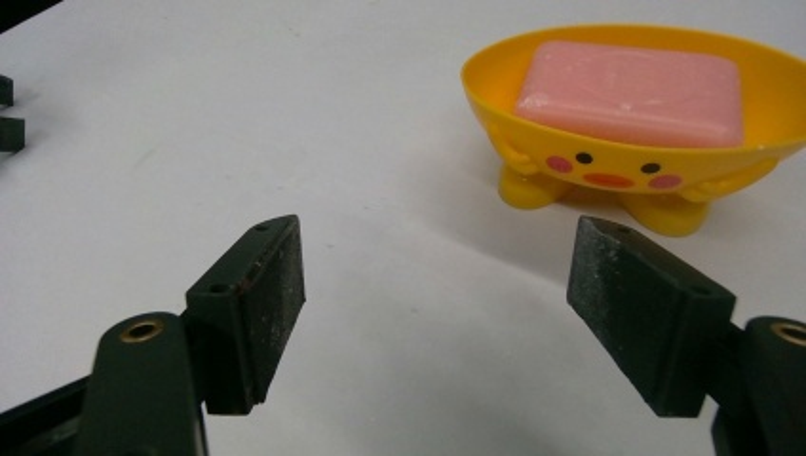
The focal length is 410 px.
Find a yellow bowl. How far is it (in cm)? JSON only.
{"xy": [687, 173], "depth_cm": 14.0}
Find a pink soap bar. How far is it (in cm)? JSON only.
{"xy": [635, 95], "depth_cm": 15.2}
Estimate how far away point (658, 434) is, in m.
0.137
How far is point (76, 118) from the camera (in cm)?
30.7
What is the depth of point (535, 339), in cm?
16.2
